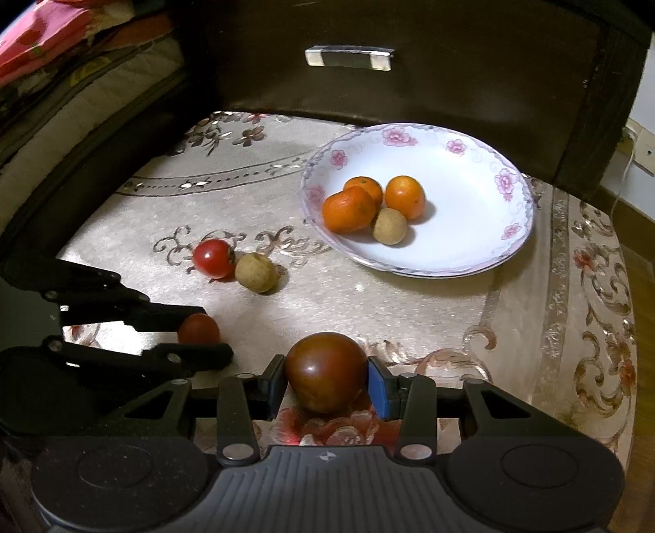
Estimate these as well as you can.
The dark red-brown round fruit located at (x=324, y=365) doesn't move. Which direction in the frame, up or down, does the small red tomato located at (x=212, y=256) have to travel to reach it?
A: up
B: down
B: down
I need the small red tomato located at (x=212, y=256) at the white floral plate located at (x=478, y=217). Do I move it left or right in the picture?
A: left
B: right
B: right
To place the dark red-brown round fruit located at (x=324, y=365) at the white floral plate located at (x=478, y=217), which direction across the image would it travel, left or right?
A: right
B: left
A: right
